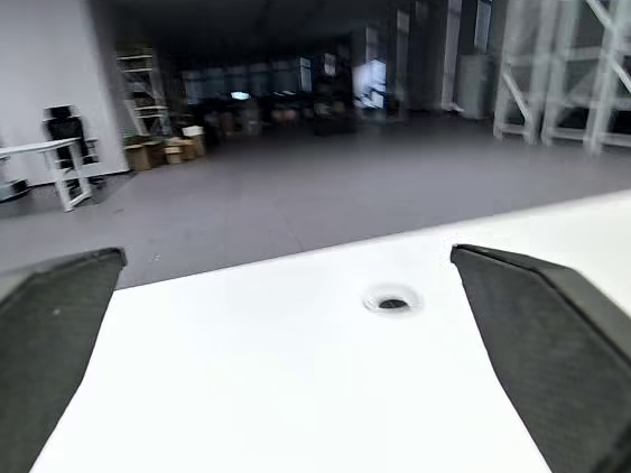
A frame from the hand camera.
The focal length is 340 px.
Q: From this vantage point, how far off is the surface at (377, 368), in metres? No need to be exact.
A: That's 0.29 metres.
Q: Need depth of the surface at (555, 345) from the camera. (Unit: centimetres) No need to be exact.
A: Around 6 centimetres.
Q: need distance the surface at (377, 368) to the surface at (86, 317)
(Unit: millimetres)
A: About 259 millimetres, straight-line.
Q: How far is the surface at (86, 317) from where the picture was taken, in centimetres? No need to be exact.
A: 8 centimetres from the camera.
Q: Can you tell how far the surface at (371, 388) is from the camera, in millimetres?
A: Roughly 275 millimetres from the viewpoint.
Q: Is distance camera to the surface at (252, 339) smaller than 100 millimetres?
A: No
